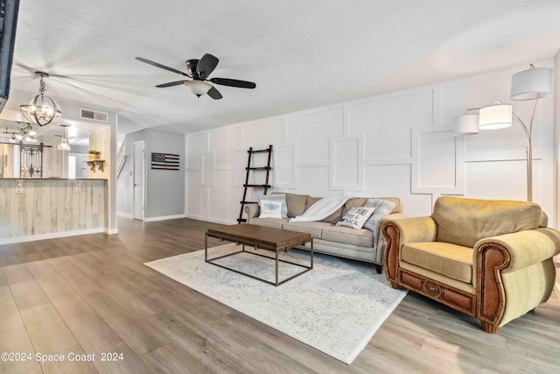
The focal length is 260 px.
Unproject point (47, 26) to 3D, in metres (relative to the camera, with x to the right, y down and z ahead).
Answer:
(-2.06, -1.42, 2.30)

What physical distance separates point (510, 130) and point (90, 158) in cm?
716

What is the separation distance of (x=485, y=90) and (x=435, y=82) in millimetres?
583

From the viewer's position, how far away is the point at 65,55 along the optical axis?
9.23 feet

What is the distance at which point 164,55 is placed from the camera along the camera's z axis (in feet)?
9.32

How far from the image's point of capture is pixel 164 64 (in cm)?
306

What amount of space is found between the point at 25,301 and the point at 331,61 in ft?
12.6

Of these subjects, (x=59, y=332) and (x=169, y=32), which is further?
(x=169, y=32)

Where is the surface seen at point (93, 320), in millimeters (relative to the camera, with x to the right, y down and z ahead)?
(-1461, 1040, 2025)

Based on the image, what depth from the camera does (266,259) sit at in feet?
11.8

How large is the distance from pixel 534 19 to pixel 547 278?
2161 mm

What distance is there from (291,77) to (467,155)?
251 cm

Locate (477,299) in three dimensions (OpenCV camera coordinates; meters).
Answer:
(1.48, 0.84, 1.94)

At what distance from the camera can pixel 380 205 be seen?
141 inches

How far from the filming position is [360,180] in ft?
14.1

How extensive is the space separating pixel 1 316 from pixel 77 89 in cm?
327

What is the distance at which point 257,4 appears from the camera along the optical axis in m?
2.03

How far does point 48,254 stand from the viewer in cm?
378

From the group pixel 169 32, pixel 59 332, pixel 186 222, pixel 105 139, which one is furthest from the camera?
pixel 186 222

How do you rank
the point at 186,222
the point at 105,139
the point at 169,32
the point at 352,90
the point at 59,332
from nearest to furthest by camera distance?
the point at 59,332 < the point at 169,32 < the point at 352,90 < the point at 105,139 < the point at 186,222

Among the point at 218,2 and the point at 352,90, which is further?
the point at 352,90

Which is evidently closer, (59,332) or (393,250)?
(59,332)

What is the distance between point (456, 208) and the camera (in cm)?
275
